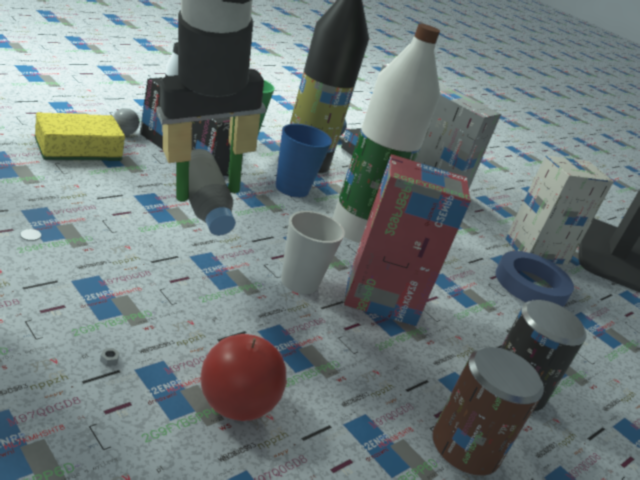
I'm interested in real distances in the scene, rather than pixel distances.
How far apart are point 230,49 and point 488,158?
940 mm

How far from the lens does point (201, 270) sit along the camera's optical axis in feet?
2.745

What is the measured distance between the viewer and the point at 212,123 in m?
0.990

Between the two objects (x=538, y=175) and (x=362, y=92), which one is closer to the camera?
(x=538, y=175)

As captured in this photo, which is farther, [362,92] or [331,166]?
[362,92]

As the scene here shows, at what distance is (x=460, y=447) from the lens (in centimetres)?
65.6

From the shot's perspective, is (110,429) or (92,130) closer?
(110,429)

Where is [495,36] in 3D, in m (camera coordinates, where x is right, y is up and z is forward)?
(0.667, 0.774, 2.586)

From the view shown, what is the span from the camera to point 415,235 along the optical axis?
79.3cm

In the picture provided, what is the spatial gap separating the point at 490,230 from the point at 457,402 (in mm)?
548

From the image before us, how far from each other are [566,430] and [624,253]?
0.505m

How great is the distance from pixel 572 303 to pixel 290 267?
45.4 centimetres

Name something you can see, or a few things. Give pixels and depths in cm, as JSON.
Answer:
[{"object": "cup", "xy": [309, 252], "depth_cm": 81.0}]

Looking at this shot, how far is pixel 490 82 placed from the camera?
198.3 centimetres

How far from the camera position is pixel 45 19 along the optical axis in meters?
1.435

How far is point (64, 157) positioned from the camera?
0.967 m

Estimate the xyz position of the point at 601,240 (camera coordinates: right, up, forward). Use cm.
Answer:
(50.2, -0.1, 121.2)

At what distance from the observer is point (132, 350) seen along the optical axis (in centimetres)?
69.1
